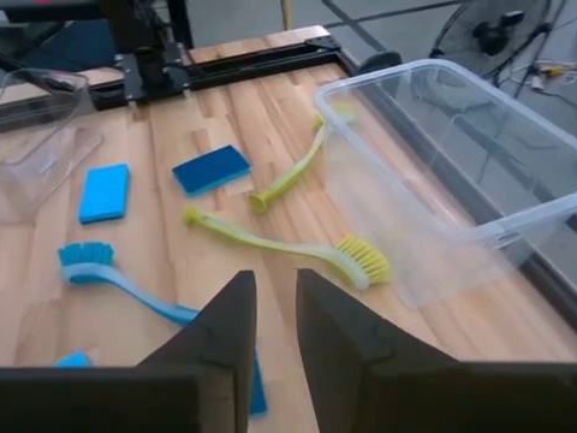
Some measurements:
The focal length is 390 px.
forward gap from the fingertips along the tool axis to the blue long-handled dish brush located at (84, 257): 32.9 centimetres.
the blue long-handled dish brush located at (84, 257) left/right from fingers: Left 20.0 centimetres.
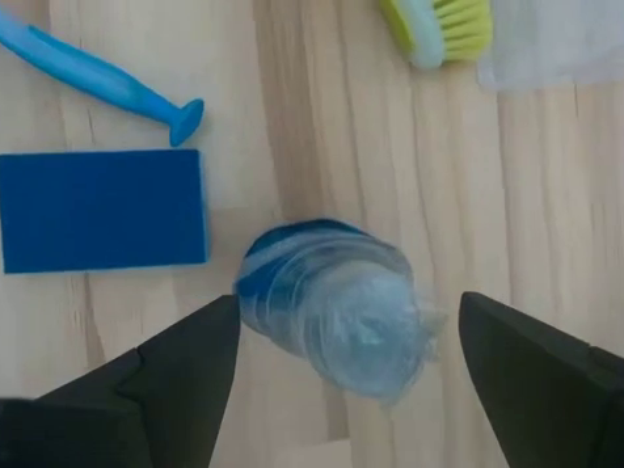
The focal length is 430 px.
forward gap from the fingertips along the tool axis to the dark blue sponge located at (101, 210): 12.1 centimetres.
the dark blue sponge located at (101, 210) left/right from fingers: Left 12.4 centimetres.
